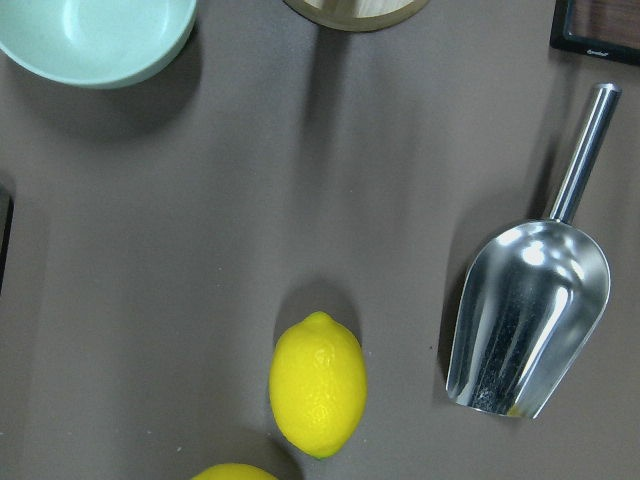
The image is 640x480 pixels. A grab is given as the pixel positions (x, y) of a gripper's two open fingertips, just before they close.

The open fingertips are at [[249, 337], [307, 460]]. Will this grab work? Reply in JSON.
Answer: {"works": false, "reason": "slips"}

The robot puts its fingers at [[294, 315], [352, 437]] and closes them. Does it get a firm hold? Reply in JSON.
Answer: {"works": true}

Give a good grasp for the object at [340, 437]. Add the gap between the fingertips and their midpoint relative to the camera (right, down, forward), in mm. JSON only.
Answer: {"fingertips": [[253, 382], [379, 381]], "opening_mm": 83, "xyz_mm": [-3, 95, 306]}

